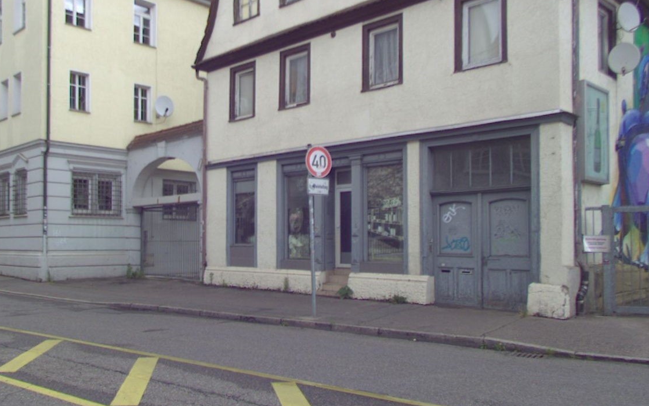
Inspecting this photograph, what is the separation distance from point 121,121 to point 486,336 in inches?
604

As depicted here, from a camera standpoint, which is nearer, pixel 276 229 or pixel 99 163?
pixel 276 229

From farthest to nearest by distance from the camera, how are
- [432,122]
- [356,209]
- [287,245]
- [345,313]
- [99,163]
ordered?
[99,163], [287,245], [356,209], [432,122], [345,313]

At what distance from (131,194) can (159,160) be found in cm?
187

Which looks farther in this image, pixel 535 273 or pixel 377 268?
pixel 377 268

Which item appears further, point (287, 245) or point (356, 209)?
point (287, 245)

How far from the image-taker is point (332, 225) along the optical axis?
49.1 feet

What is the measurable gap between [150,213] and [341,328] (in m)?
12.9

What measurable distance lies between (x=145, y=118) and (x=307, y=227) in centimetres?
1373

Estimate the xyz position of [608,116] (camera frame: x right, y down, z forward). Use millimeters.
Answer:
(5559, -1656, 12667)

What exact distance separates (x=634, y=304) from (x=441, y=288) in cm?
411

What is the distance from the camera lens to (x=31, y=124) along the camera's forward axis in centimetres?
1818

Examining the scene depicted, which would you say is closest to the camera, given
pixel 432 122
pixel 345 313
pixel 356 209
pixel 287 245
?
pixel 345 313

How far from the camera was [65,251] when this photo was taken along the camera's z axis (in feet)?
60.1

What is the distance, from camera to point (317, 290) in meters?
14.4

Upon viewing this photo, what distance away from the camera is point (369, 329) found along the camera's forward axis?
32.5 ft

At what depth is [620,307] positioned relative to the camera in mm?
11460

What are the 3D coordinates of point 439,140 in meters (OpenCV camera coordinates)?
(2.38, -1.26, 12.82)

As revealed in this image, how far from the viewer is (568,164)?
11.5m

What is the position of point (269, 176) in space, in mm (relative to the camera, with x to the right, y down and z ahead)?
(-1507, -704, 15739)

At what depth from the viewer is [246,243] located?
649 inches

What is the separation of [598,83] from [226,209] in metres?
9.56

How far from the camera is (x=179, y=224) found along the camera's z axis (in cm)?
2209
